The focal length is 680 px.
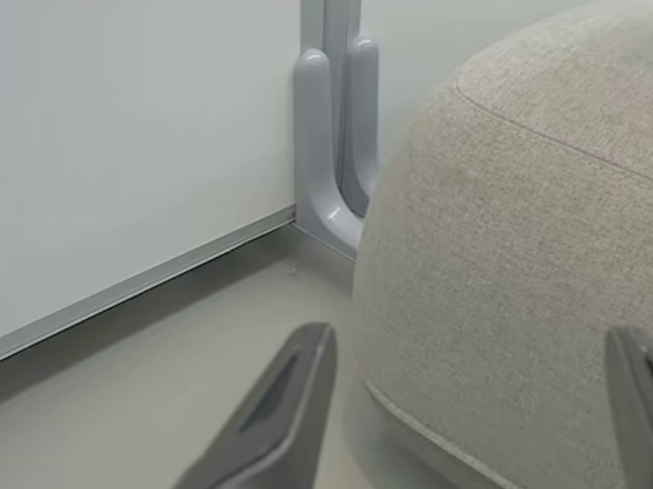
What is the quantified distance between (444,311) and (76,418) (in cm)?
35.9

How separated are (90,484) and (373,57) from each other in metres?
0.477

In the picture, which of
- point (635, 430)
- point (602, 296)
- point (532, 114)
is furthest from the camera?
point (532, 114)

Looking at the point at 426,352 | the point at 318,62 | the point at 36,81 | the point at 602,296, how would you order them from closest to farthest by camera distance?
1. the point at 602,296
2. the point at 426,352
3. the point at 36,81
4. the point at 318,62

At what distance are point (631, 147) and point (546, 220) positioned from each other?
5.5 cm

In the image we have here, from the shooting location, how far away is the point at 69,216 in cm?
56.0

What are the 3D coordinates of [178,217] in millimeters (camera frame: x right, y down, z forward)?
(-129, -23, 638)

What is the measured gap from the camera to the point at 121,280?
2.043 feet

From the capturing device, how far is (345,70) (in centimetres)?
70.0

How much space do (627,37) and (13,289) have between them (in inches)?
18.64

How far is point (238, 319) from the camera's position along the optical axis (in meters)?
0.699

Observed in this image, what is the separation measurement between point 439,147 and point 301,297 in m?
0.379

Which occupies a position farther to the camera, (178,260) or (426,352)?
(178,260)

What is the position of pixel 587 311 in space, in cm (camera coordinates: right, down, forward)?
(13.1, 3.2, 31.9)

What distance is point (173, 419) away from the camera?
23.31 inches

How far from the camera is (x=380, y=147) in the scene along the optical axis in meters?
0.793

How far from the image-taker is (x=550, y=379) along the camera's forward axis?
1.134 ft

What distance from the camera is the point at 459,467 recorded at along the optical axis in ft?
1.437

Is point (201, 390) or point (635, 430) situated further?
point (201, 390)

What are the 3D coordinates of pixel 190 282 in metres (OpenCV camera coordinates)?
(-0.140, 0.041, 0.746)

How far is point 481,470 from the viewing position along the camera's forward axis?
41.4 cm

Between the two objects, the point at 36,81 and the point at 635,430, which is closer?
the point at 635,430

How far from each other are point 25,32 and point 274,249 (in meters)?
0.377
